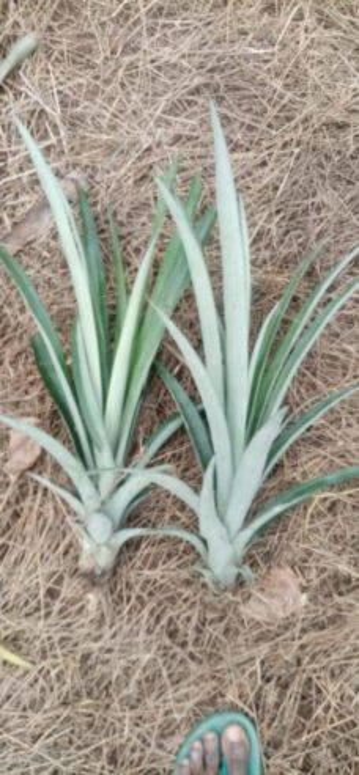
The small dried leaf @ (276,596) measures 0.06 metres across.
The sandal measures 0.10 metres across.
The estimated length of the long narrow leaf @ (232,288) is 0.42 metres.
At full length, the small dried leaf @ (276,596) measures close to 0.08 metres.
